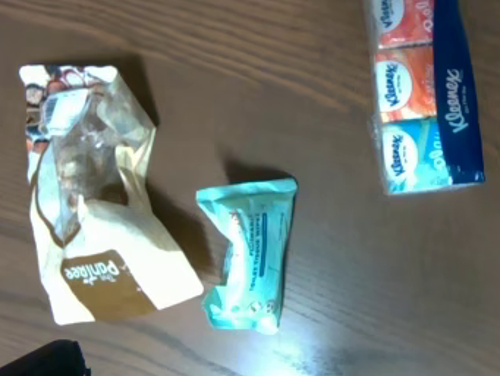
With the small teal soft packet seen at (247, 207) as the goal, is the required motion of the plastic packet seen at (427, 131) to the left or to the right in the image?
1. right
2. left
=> 2
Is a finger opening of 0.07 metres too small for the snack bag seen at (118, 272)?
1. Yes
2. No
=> 1
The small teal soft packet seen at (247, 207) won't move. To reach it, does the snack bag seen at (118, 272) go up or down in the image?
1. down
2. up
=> 2
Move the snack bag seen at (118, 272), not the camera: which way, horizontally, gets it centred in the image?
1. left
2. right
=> 2
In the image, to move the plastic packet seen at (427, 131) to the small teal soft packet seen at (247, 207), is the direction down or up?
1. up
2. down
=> 2
